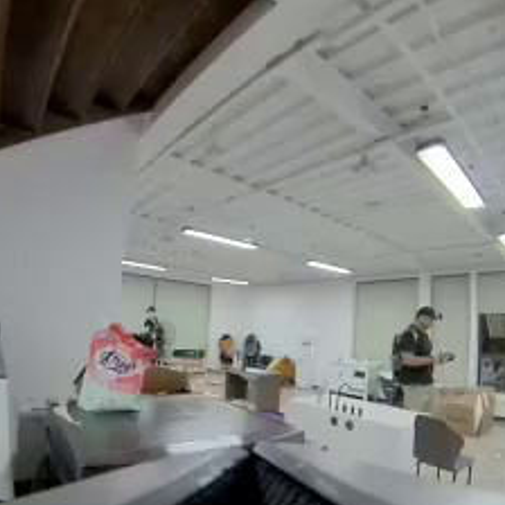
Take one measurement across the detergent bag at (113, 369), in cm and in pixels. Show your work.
True span ≈ 16.5 cm
Edges: (89, 363), (144, 378)
Apparent span = √((144 - 89)² + (378 - 363)²) = 57 px
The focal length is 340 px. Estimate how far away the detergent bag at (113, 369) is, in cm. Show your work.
Depth = focal length · true span / apparent span = 340 · 16.5 / 57 = 98.4 cm
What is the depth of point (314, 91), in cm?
165.0
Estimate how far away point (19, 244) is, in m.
1.640
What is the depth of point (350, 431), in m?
3.152
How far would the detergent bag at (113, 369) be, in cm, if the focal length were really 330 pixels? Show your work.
Depth = focal length · true span / apparent span = 330 · 16.5 / 57 = 95.5 cm
